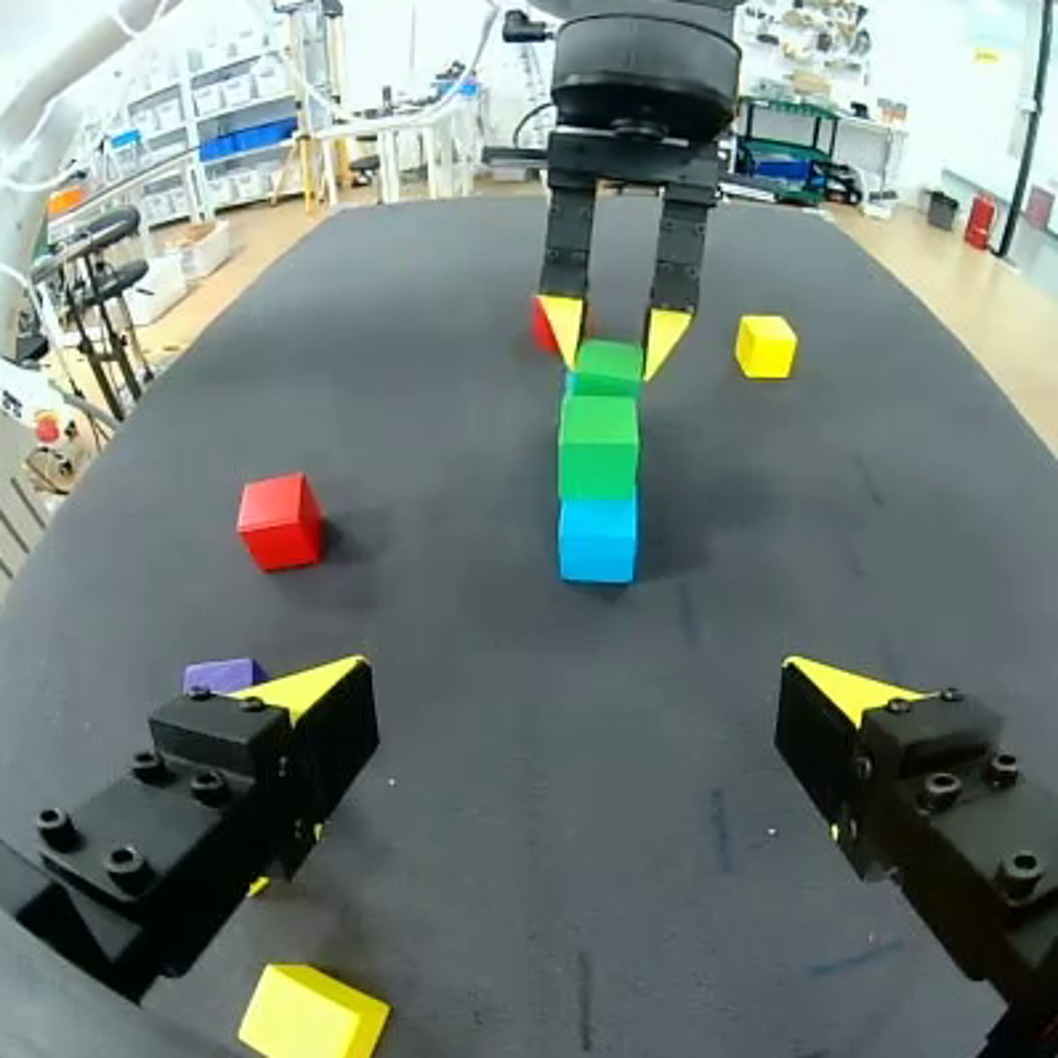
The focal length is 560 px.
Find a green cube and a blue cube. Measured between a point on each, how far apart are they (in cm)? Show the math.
Green cube: at (599, 423), depth ~ 21.5 cm
Blue cube: at (599, 530), depth ~ 21.6 cm
Gap across the image ~ 4.1 cm
Depth gap = 21.6 - 21.5 = 0.1 cm
Total distance = sqrt(gap across the image**2 + depth gap**2) = sqrt(4.1**2 + 0.1**2) = 4.1 cm
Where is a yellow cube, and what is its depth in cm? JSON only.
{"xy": [766, 349], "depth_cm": 34.3}
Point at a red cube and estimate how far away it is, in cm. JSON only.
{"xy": [280, 514], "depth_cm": 21.2}
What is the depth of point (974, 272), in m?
2.898
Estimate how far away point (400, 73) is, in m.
3.213
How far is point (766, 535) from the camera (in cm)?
25.4
